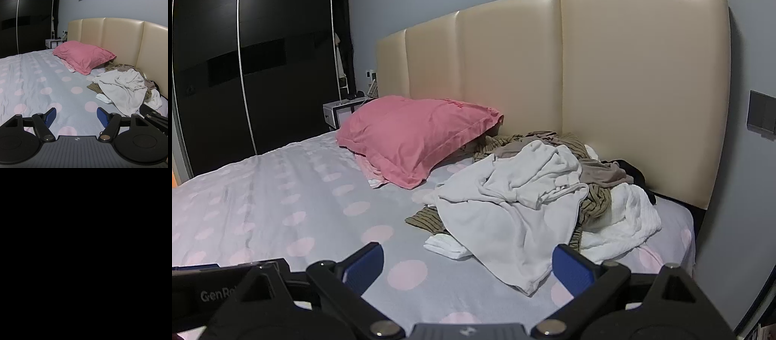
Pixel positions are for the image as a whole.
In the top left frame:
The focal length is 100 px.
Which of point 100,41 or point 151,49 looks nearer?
point 151,49

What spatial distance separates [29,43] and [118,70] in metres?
2.338

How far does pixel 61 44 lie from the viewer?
3.663 feet

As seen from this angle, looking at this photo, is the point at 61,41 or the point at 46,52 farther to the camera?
the point at 61,41

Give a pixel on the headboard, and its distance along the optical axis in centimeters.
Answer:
(121, 42), 82.1 centimeters

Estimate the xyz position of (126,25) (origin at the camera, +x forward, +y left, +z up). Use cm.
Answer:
(70.7, -40.9, 54.2)

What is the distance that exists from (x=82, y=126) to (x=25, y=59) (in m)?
1.084

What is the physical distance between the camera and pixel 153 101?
0.492 metres

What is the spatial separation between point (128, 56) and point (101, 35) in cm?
43.6

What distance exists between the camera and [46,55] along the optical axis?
119.8 centimetres

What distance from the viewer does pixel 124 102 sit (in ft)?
1.501

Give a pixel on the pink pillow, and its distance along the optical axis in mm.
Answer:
[83, 55], 830 mm

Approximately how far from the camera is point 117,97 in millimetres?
477

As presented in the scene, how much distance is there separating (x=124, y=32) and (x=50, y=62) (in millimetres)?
807

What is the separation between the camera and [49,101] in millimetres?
444

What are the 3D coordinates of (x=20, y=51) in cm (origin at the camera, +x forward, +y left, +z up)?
(198.1, 162.4, 85.7)

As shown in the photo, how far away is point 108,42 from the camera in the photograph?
37.56 inches

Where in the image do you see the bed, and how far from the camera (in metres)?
(24, 82), 0.565 metres

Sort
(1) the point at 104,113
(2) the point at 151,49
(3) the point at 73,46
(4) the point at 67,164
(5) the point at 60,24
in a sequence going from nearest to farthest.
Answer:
(4) the point at 67,164
(1) the point at 104,113
(2) the point at 151,49
(3) the point at 73,46
(5) the point at 60,24

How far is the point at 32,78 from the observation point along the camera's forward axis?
628mm
